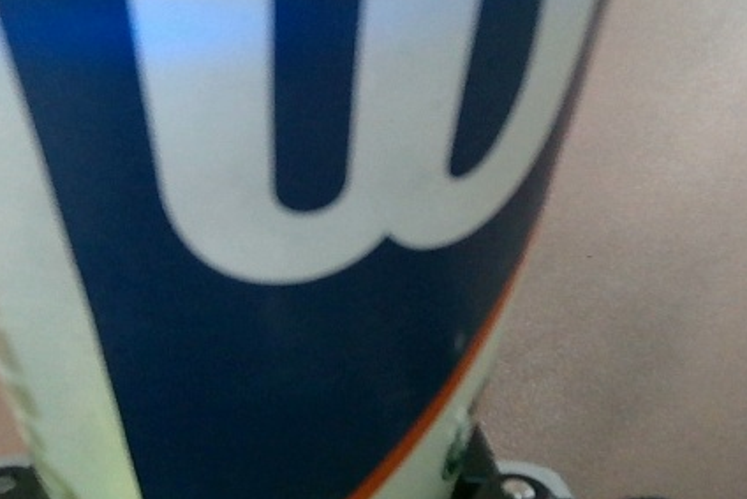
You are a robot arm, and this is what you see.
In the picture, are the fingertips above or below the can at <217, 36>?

below

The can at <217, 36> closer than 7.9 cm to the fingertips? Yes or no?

no

